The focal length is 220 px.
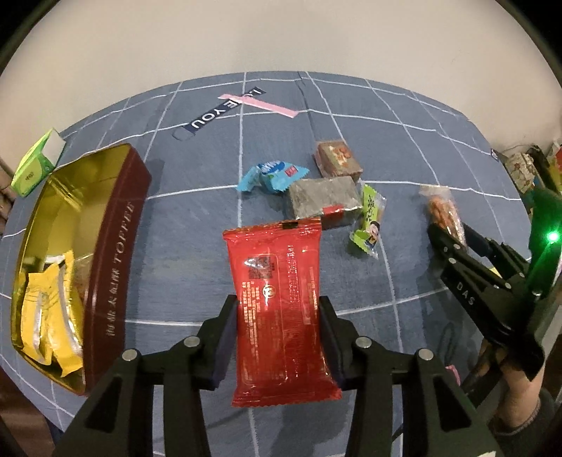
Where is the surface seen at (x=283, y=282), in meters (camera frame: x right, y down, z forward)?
(0.003, 0.022, 0.118)

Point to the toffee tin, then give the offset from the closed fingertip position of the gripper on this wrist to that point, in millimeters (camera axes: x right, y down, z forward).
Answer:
(112, 253), offset (-134, -25, 8)

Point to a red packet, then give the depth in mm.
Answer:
(281,309), 112 mm

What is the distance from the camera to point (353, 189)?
171 millimetres

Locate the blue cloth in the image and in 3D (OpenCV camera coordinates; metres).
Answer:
(404, 148), at (0.174, -0.129, 0.238)

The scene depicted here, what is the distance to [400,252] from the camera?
0.579ft

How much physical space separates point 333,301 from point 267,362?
7.6 centimetres

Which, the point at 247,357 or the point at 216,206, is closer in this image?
the point at 247,357

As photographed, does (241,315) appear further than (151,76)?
No

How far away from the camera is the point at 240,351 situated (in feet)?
0.34

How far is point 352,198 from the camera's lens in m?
0.17

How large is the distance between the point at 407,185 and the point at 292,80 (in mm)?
266

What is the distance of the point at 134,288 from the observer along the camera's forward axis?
0.514ft

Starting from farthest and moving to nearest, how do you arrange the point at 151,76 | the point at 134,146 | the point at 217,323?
the point at 151,76 > the point at 134,146 > the point at 217,323

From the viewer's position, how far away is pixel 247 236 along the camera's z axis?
131 millimetres

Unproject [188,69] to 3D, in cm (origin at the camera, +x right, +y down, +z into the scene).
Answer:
(-17.2, -33.4, 29.1)

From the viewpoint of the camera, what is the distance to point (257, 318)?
0.11m

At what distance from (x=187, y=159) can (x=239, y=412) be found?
250mm

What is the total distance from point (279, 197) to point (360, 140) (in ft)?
0.46

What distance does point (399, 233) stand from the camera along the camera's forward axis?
18.4cm
